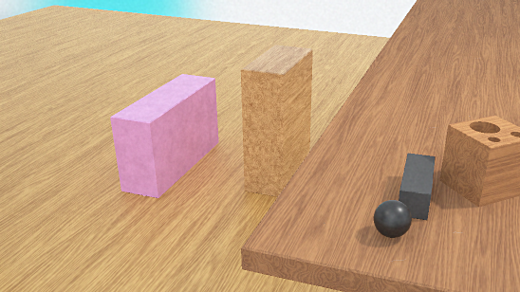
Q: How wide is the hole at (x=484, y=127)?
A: 0.036 m
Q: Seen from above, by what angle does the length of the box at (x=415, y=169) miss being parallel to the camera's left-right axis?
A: 71°
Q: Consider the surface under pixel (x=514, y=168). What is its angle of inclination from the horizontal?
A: 90°
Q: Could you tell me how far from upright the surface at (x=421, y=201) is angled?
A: 0°
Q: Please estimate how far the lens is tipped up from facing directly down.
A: 65°
